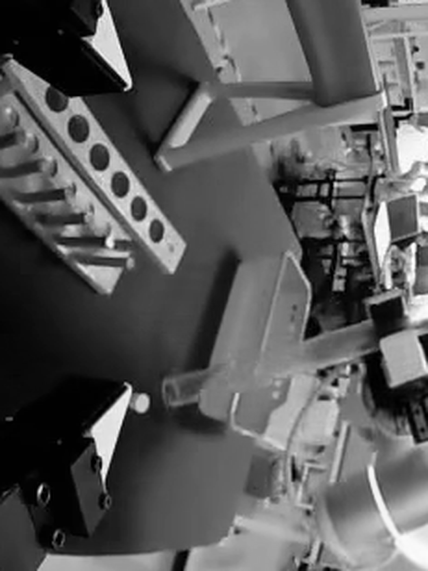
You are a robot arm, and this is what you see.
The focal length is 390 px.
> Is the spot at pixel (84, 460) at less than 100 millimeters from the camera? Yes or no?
Yes
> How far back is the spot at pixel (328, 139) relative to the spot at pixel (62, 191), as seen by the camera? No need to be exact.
3604 millimeters
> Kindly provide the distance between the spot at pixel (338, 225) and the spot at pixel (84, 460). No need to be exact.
3111 millimeters
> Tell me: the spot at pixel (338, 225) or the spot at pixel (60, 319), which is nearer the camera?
The spot at pixel (60, 319)
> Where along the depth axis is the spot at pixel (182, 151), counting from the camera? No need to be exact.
454 millimeters
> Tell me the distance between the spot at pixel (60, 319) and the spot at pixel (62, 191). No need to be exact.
139 millimeters
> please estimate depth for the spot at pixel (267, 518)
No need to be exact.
2679 millimeters
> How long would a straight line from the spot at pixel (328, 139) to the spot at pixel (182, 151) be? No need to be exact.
3907 millimeters
